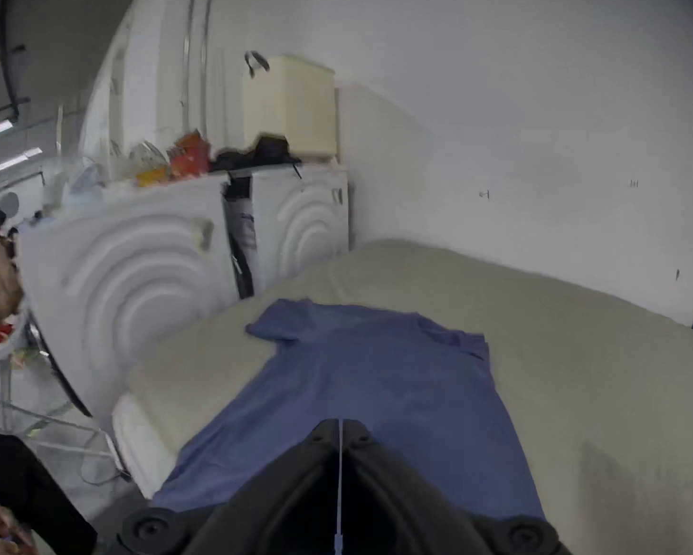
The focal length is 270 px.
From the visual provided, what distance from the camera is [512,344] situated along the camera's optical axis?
459 millimetres

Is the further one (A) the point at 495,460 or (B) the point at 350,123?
(B) the point at 350,123

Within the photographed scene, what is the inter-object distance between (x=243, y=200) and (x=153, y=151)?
0.406m

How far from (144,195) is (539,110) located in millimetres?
1295

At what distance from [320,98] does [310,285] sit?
0.837 metres

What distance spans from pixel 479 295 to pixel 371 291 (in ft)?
0.964

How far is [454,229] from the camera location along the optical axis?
1.108 m

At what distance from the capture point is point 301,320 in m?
0.553

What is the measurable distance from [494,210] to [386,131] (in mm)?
591

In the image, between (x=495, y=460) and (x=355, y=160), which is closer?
(x=495, y=460)

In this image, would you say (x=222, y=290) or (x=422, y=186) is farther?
(x=422, y=186)

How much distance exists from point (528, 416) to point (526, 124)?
1.036m

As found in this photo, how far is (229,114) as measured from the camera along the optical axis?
1390 mm

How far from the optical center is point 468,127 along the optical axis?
92.8cm

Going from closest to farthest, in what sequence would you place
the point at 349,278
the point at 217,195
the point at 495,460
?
the point at 495,460 → the point at 217,195 → the point at 349,278

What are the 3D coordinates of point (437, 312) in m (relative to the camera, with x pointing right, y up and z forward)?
(0.204, -0.076, 0.579)

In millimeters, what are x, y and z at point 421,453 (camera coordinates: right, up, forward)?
(92, -208, 269)

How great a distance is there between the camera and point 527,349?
43.9 centimetres

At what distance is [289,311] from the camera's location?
580 mm

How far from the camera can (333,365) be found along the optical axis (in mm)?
424

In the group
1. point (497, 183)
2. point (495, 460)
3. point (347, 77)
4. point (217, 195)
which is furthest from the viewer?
point (347, 77)

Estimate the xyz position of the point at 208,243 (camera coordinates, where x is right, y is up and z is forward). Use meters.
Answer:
(-0.358, 0.096, 0.643)

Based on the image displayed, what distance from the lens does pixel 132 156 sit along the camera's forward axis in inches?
28.98
